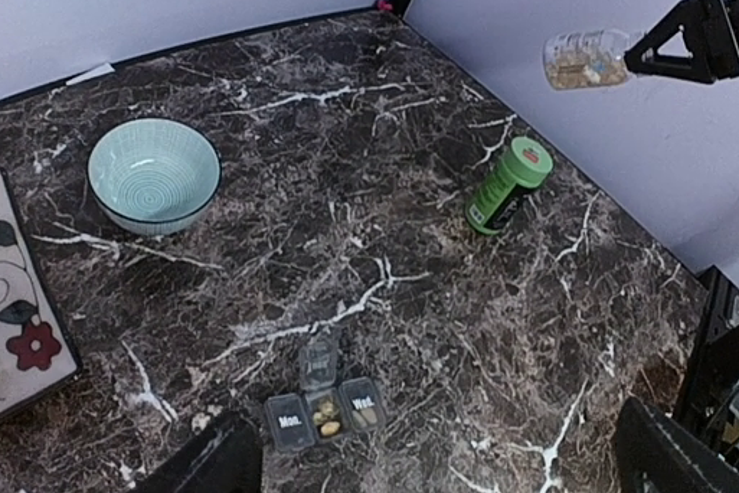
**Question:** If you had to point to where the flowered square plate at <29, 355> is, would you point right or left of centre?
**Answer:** left

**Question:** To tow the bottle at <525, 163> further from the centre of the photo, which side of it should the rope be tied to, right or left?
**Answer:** right

